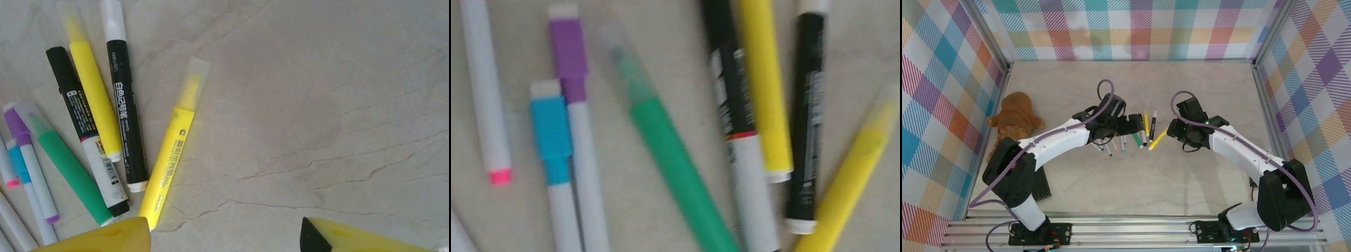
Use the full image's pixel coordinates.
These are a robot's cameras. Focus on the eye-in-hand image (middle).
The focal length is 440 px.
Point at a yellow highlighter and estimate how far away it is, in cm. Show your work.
Location: (764, 72)
Endpoints: (745, 52), (777, 48)
Span in the image = √((777 - 745)² + (52 - 48)²) = 32 px
Real span ≈ 1.6 cm
Depth = focal length · real span / span in the image = 440 · 1.6 / 32 = 22.0 cm
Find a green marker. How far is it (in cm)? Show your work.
Location: (685, 189)
Endpoints: (659, 168), (688, 153)
Span in the image = √((688 - 659)² + (168 - 153)²) = 33 px
Real span ≈ 1.5 cm
Depth = focal length · real span / span in the image = 440 · 1.5 / 33 = 20.0 cm
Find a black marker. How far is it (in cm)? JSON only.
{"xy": [730, 99], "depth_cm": 20.3}
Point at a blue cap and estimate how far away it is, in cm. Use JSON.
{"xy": [549, 125], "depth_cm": 17.3}
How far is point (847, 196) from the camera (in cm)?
22.7
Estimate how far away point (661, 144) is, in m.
0.19
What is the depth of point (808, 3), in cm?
23.2
